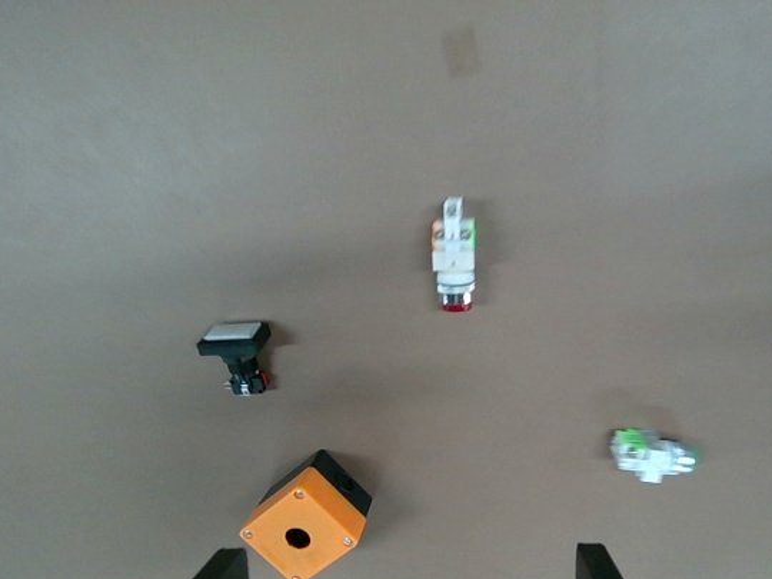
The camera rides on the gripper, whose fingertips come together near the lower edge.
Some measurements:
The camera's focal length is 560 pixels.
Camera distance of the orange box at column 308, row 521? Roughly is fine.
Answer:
45 cm
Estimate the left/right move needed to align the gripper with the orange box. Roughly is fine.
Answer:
11 cm left
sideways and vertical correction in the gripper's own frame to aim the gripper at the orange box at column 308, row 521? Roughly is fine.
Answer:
11 cm left and 10 cm down
